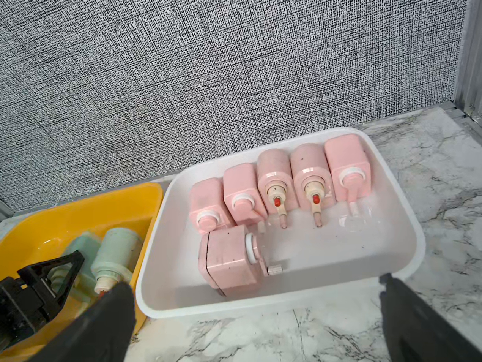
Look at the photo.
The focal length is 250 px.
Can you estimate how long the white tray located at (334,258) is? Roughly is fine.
It measures roughly 14in.
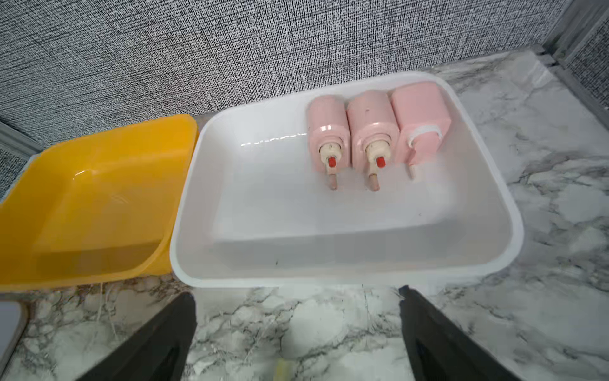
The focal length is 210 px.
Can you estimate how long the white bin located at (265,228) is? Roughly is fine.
It measures roughly 14in.
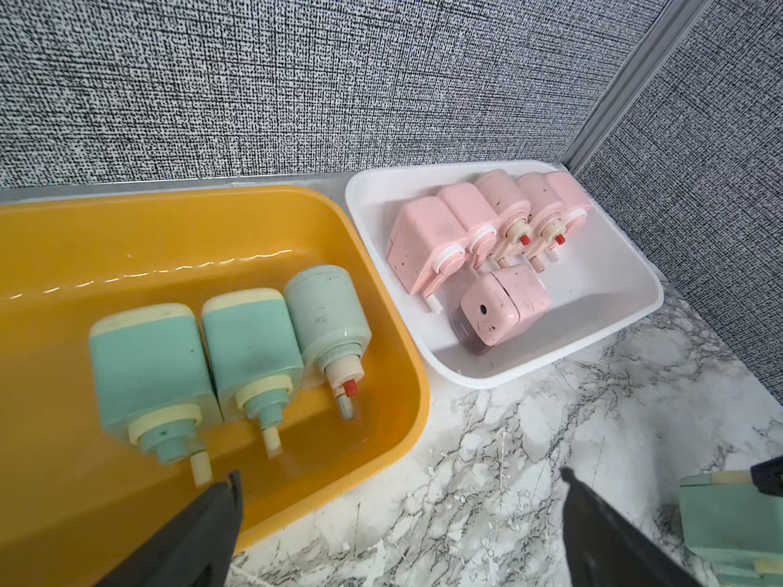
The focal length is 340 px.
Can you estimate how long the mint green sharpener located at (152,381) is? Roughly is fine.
It measures roughly 3in.
